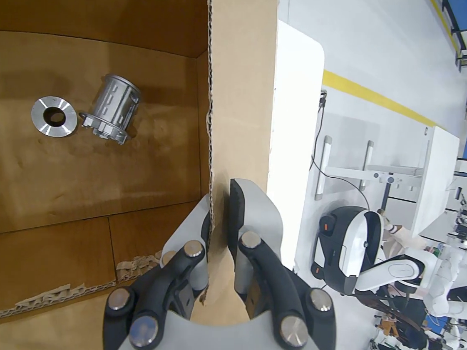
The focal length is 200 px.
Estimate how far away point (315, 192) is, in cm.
147.2
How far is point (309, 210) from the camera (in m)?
1.468
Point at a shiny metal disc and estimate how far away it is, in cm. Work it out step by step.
Position in the image: (53, 116)
Edges: (54, 96), (54, 137)
Size in pixels = 137 - 96 = 41 px
Actual size ~ 4.5 cm
Distance from the camera = focal length * actual size / size in pixels = 200 * 4.5 / 41 = 22.0 cm
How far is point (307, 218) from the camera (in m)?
1.472
